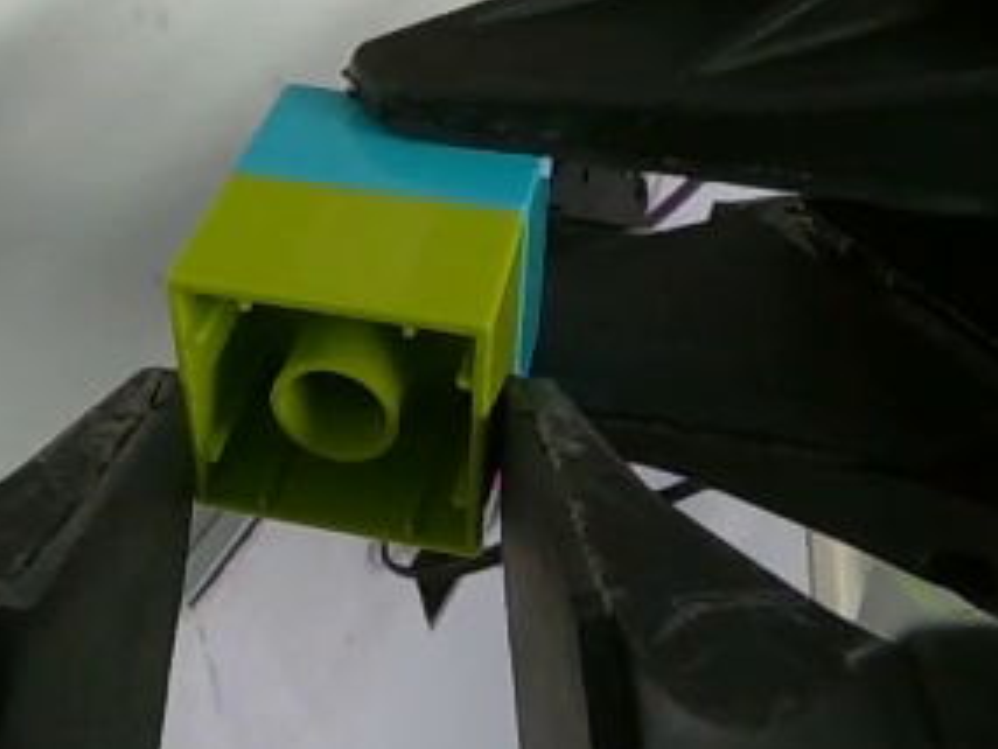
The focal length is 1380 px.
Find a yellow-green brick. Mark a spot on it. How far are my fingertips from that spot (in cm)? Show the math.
Where the fingertips would meet: at (344, 405), depth ≈ 14.9 cm
Yellow-green brick: at (344, 323), depth ≈ 14.1 cm
Ahead = object depth − fingertip depth = 14.1 − 14.9 = -0.8 cm
Right of the fingertips ≈ 0.0 cm
Down from the fingertips ≈ -0.9 cm
Total distance = √(ahead² + right² + down²) = √((-0.8)² + 0.0² + (-0.9)²) = 1.2 cm
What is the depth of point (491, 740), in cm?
58.1
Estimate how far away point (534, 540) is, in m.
0.109
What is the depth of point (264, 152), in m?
0.148
